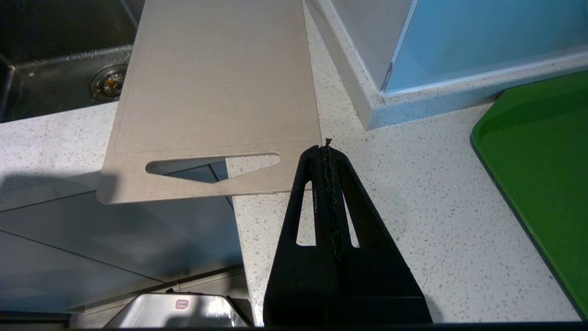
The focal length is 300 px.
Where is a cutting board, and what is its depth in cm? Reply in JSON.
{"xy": [217, 102], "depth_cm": 38.0}
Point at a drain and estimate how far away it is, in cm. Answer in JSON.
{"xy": [107, 82], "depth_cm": 68.5}
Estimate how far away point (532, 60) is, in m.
0.350
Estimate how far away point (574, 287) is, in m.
0.270
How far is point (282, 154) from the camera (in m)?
0.340
